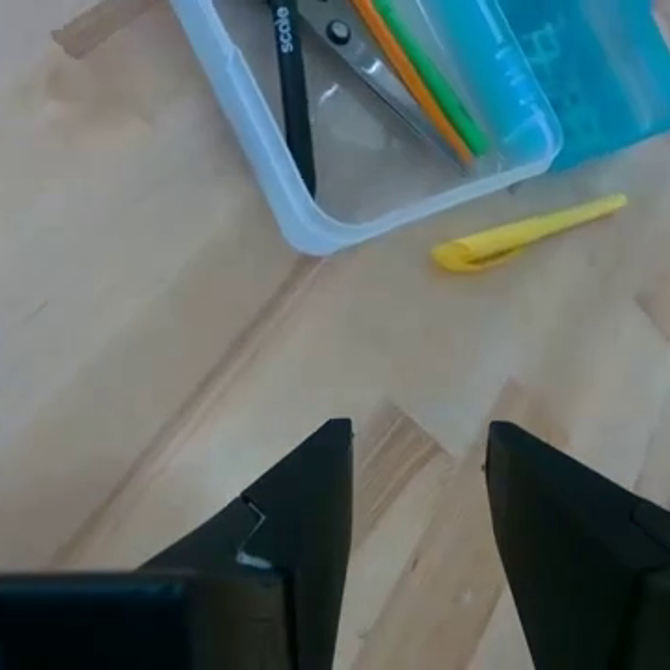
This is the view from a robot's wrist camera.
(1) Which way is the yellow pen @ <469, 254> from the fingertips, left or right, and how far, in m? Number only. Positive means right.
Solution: 0.036
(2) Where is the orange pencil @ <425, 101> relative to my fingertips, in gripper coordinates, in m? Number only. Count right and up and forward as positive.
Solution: (0.015, 0.065, 0.192)
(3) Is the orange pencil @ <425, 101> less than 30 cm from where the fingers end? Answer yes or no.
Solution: yes
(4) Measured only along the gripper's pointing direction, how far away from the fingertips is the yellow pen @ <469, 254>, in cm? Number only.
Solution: 17.2
